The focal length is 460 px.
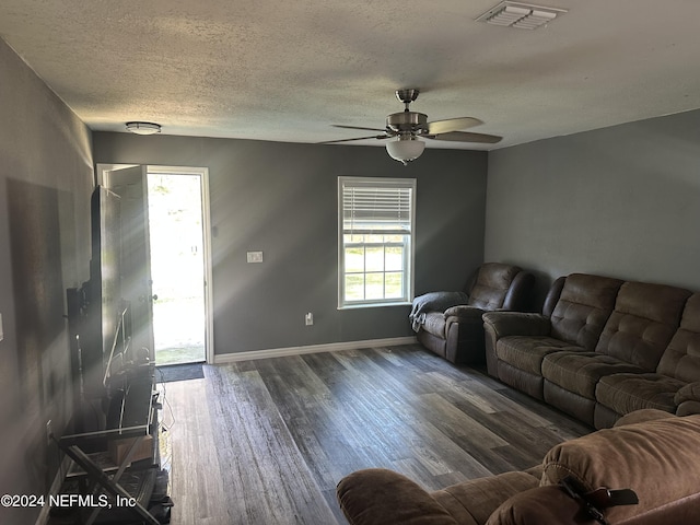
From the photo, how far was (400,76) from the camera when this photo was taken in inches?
107

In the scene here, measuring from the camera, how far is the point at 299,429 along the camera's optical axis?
3.60 metres

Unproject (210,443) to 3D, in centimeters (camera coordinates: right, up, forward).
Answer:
(-102, -132, 339)

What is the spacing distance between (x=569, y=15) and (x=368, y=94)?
149 centimetres

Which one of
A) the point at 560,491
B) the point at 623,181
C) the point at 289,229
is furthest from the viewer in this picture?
the point at 289,229

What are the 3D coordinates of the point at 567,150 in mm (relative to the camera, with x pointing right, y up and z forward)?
(2290, 1182, 4902)

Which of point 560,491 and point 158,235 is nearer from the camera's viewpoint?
point 560,491

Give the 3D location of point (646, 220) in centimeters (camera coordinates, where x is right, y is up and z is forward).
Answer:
(262, 37, 410)

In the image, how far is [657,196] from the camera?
13.1ft

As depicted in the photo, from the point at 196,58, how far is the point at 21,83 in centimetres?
91

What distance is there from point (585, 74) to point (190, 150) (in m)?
3.78

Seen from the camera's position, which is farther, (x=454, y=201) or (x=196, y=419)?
(x=454, y=201)

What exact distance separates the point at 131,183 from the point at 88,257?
0.97 m

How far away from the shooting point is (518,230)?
18.5 ft

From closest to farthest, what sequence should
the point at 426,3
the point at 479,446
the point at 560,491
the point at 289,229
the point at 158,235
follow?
the point at 560,491 < the point at 426,3 < the point at 479,446 < the point at 289,229 < the point at 158,235

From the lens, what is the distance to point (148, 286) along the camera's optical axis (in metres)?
3.77

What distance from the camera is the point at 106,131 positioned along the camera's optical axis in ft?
15.3

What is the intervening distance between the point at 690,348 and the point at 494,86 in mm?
2378

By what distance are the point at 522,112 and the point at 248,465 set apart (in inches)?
132

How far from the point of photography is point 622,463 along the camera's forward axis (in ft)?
3.90

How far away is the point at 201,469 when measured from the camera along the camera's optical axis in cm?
304

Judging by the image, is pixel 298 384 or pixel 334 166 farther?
pixel 334 166

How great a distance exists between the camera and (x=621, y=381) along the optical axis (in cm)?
334
